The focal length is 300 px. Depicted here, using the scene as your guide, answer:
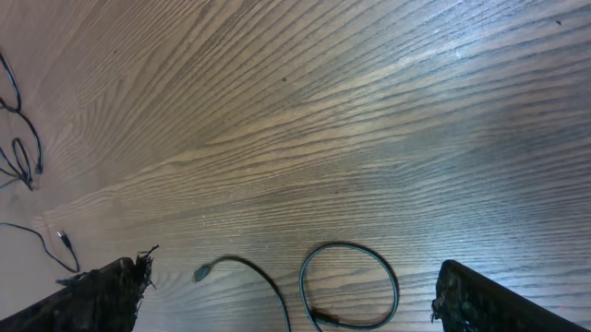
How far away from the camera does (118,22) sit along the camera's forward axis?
0.357 metres

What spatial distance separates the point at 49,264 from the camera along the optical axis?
0.799m

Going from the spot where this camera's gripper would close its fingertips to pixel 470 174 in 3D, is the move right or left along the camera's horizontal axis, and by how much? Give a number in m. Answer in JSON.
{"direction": "right", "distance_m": 0.124}

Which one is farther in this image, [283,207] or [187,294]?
[187,294]

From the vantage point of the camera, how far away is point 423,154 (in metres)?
0.220

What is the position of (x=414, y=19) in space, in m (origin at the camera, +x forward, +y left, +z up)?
(0.198, -0.081, 0.096)

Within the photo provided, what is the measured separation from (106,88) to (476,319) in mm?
475

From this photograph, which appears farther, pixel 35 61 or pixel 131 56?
pixel 35 61

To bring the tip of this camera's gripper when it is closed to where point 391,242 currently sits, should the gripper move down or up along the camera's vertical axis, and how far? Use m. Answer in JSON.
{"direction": "down", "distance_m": 0.031}

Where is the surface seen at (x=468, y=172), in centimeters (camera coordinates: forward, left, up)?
(20.8, -12.3, -0.6)

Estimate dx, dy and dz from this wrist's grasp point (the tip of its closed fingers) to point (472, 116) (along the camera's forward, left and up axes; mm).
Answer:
(102, -119, 67)

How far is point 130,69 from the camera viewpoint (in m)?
0.370

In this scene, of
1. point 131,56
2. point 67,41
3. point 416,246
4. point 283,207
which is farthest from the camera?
point 67,41

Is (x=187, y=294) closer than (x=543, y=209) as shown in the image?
No

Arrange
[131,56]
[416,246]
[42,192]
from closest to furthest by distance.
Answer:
[416,246] → [131,56] → [42,192]

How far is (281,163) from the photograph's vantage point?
0.291 m

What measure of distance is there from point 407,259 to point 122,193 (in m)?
0.431

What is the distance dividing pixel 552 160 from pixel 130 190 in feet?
1.627

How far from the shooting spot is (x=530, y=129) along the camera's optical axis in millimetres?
183

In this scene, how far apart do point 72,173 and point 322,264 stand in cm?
51.3

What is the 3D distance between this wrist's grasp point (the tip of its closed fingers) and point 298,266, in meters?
0.238

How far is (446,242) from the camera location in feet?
0.757

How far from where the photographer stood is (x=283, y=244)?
323 millimetres

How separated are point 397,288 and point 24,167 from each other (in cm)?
82.1

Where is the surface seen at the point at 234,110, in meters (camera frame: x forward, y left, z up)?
(0.302, 0.059, 0.055)

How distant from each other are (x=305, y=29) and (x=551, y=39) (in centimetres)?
15.8

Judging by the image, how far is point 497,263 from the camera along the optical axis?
0.216m
